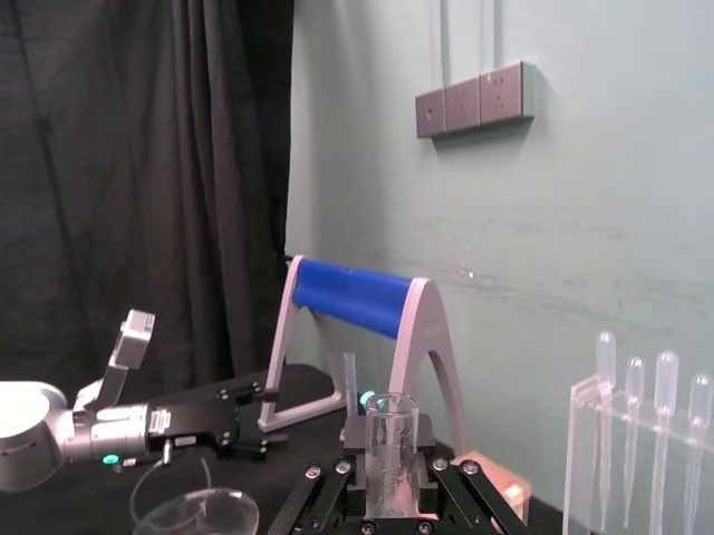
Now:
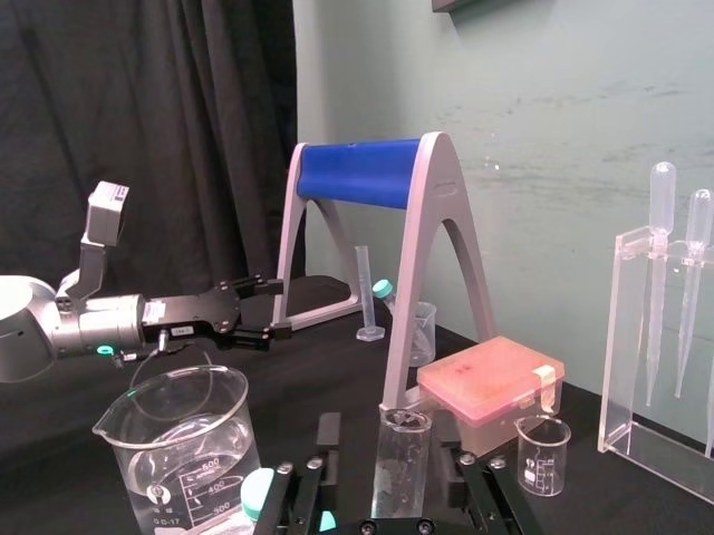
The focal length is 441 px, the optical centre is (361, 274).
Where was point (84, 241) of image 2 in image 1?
[111, 363]
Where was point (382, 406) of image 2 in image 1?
hidden
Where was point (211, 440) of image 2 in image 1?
out of view
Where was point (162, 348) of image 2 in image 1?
[166, 459]
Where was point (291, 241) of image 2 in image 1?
[284, 344]
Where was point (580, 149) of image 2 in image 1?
[544, 271]
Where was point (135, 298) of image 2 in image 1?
[144, 408]
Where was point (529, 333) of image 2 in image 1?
[499, 430]
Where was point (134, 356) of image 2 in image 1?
[134, 461]
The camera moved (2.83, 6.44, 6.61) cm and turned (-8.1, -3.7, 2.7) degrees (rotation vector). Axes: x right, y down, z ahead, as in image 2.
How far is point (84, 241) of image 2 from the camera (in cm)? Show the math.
Match in image 1: (111, 363)
Lens distortion: small
Without the rotation = (111, 363) rotated by (8.1, 3.7, -2.7) degrees = (154, 308)
Shift in x = 154 - 84 = 70 px
Pixels from centre = 154 - 361 = -207 px
Depth = (focal length × move right - pixels from centre × move ahead) / shift = (441 × 2.83 - (-207) × 6.61) / 70 = (1248.03 - (-1368.27)) / 70 = 2616.3 / 70 = 37.4 cm
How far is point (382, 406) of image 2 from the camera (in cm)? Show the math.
Match in image 1: hidden, so can't triangulate
Depth ≈ 44.8 cm
